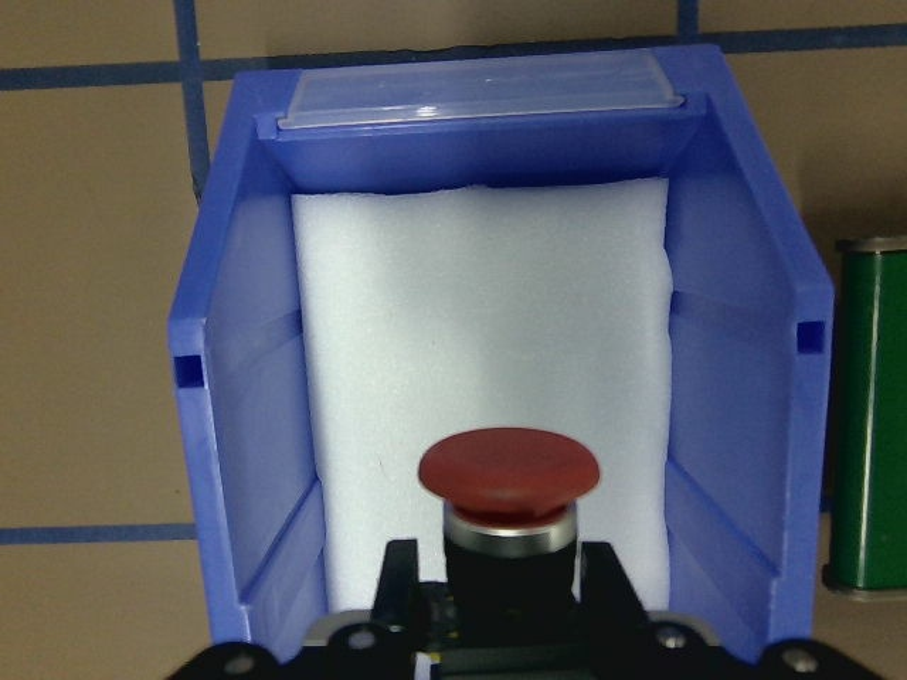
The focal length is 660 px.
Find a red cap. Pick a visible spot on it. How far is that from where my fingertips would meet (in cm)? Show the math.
Where the fingertips would meet: at (508, 578), depth ≈ 16.0 cm
Red cap: at (512, 475), depth ≈ 13.5 cm
Ahead = object depth - fingertip depth = 13.5 - 16.0 = -2.5 cm
Right of the fingertips ≈ -0.1 cm
Down from the fingertips ≈ -3.0 cm
Straight-line distance = √(ahead² + right² + down²) = √((-2.5)² + (-0.1)² + (-3.0)²) = 3.9 cm
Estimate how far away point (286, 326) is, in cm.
28.3
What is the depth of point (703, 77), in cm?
25.9
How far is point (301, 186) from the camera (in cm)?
29.5
